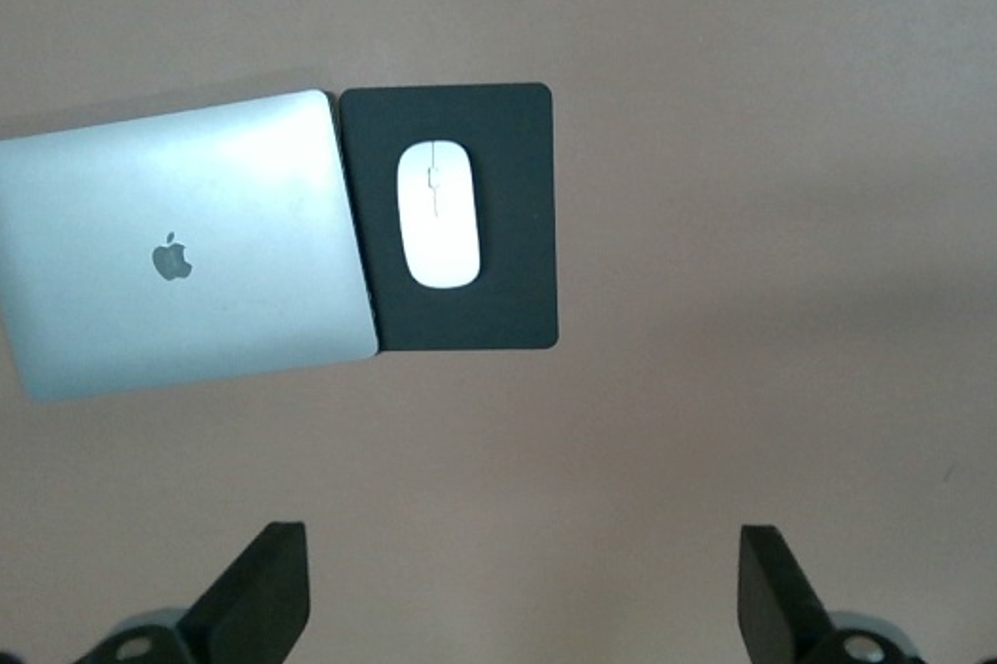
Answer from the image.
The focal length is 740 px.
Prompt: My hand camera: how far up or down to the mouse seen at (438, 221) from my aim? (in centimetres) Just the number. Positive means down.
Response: -7.6

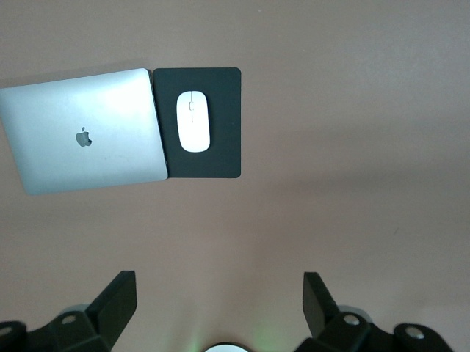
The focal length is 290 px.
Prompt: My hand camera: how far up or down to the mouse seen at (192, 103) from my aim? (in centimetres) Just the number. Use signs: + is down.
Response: -17.1

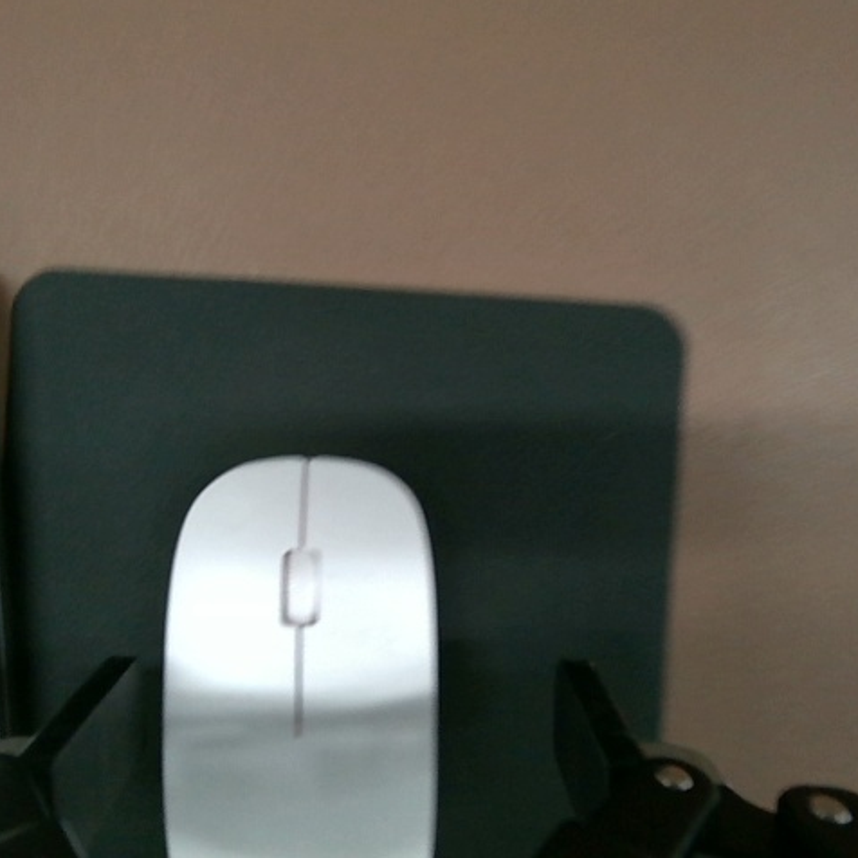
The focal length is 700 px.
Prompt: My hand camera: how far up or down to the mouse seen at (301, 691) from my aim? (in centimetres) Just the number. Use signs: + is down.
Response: -1.2

